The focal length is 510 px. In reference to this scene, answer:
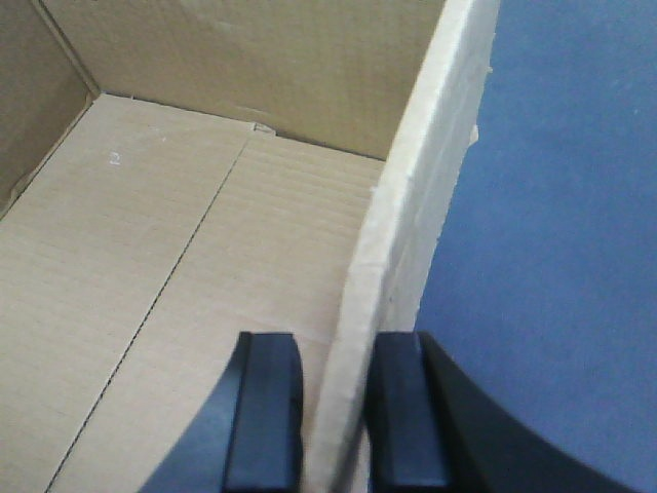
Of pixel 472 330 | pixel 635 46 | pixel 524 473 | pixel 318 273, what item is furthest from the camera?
pixel 635 46

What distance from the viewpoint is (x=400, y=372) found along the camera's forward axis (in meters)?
0.09

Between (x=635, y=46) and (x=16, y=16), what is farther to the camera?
(x=635, y=46)

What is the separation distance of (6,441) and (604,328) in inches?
17.66

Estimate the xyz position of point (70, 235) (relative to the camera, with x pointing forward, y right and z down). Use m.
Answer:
(0.338, -0.170, 0.004)

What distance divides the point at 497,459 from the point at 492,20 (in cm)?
15.6

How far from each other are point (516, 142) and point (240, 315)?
39.3cm

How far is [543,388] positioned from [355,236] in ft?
0.73

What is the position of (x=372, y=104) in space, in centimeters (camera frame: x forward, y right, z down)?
(30.1, 2.6, -7.4)

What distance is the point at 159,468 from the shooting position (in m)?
0.07

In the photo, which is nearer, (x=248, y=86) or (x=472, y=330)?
(x=248, y=86)

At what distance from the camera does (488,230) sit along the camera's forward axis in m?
0.49

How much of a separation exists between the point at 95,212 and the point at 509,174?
0.40 m

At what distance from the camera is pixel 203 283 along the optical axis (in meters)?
0.31

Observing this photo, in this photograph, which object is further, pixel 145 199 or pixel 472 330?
pixel 472 330

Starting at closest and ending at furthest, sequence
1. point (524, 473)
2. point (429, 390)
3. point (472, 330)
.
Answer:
1. point (524, 473)
2. point (429, 390)
3. point (472, 330)

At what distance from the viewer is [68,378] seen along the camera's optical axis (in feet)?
0.95

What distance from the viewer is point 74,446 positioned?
0.894 ft

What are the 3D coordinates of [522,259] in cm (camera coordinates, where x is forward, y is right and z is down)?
(48.6, 18.4, 2.8)

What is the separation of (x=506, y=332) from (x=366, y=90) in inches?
10.59

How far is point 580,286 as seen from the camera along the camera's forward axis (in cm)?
47.0

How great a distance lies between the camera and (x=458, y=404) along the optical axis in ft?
0.26

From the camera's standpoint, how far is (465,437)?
0.07 metres
